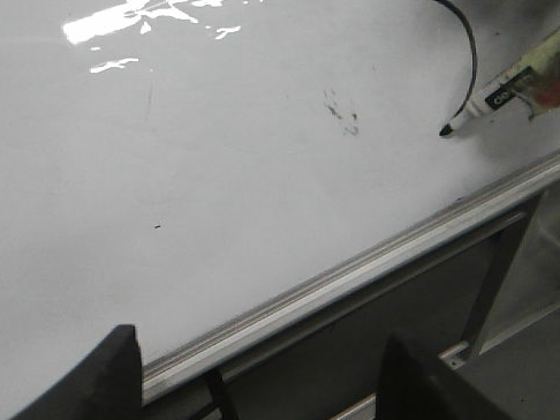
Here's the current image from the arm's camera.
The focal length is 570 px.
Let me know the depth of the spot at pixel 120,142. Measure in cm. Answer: Close to 26.3 centimetres.
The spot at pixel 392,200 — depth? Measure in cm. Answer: Looks like 33.1 centimetres.
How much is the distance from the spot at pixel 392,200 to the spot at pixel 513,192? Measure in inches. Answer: I'd say 3.2 inches.
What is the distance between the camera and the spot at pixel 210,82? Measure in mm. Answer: Approximately 272 millimetres.
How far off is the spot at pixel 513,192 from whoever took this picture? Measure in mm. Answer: It's roughly 355 millimetres from the lens.
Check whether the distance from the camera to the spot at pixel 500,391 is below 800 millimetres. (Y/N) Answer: N
